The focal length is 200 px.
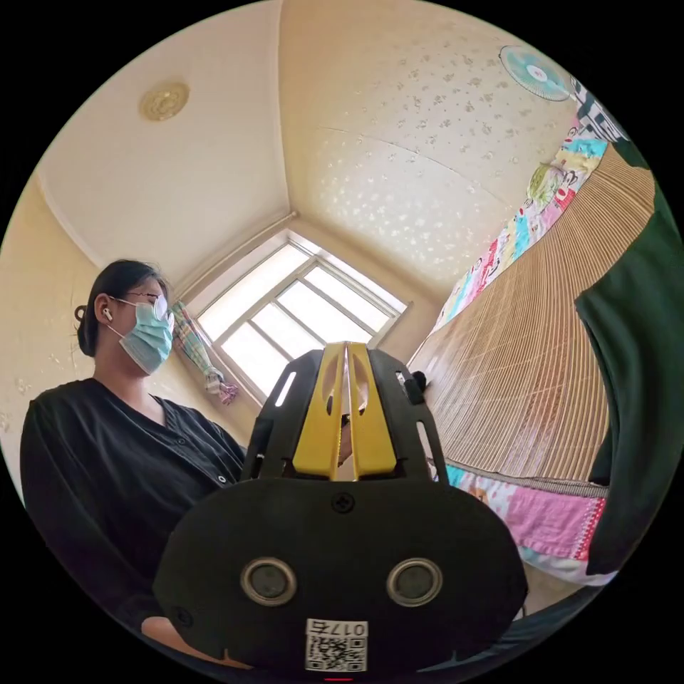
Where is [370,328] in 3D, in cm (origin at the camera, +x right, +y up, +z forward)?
(34.8, 26.1, 248.8)

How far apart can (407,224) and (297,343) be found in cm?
187.4

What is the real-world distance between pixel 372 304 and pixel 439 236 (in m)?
1.223

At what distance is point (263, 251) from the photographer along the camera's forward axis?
9.620 ft

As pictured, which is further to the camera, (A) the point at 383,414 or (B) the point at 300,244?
(B) the point at 300,244

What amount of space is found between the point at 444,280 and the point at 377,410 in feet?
7.998

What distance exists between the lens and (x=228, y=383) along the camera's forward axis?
6.584 ft

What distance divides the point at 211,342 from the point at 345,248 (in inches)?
90.96

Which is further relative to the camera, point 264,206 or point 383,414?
point 264,206

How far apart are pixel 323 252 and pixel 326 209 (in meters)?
0.641

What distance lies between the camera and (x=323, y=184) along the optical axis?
81.08 inches

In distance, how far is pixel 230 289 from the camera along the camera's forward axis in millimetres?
2811

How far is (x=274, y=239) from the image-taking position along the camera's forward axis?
2916mm

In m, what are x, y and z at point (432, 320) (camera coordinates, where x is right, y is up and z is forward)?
(1.064, 0.342, 2.242)

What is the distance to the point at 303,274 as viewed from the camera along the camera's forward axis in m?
2.834

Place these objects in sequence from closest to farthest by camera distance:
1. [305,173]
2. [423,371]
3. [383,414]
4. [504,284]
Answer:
[383,414] < [504,284] < [423,371] < [305,173]

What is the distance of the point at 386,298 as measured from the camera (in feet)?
8.269

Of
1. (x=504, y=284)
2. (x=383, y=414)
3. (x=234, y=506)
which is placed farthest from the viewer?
(x=504, y=284)

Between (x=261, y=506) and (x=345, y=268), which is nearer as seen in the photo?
(x=261, y=506)

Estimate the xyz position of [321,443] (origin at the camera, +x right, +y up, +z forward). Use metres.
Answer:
(-0.008, -0.034, 0.066)

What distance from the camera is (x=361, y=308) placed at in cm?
261.2

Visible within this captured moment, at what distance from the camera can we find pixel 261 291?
2.757 metres

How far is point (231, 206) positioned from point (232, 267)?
3.040 ft
